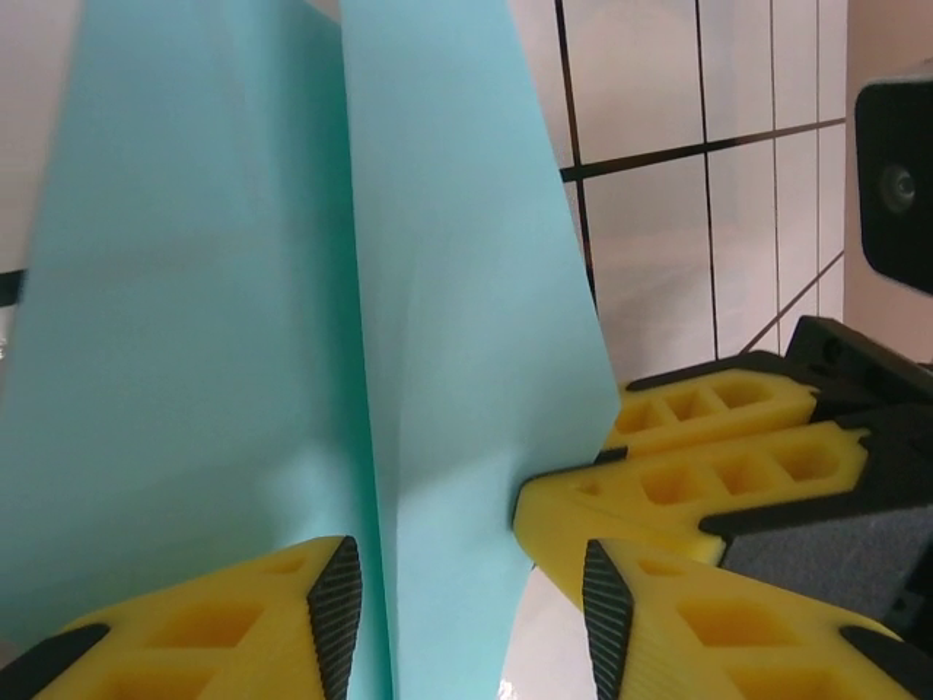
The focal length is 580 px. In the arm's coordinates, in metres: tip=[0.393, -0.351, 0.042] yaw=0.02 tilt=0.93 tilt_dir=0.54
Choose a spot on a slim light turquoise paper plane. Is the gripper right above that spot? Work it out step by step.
Slim light turquoise paper plane: at (185, 422)
Where the gripper would land: (356, 522)
Error right in the image ≈ -0.033 m
Error up in the image ≈ 0.024 m
Image right, in the arm's axes = (cos(yaw), sin(yaw)) = (cos(0.02), sin(0.02)) = (1.000, 0.020)
Image up, in the arm's axes = (-sin(yaw), cos(yaw)) = (-0.020, 1.000)
Move = error right × image right + error up × image up = -0.033 × (1.000, 0.020) + 0.024 × (-0.020, 1.000) = (-0.033, 0.023) m
Goal = tip + move = (0.393, -0.351) + (-0.033, 0.023) = (0.360, -0.328) m
Distance to move = √((-0.033)² + 0.023²) = 0.040 m
Lined up (within 0.02 m)? 0.040 ≥ 0.02, so no
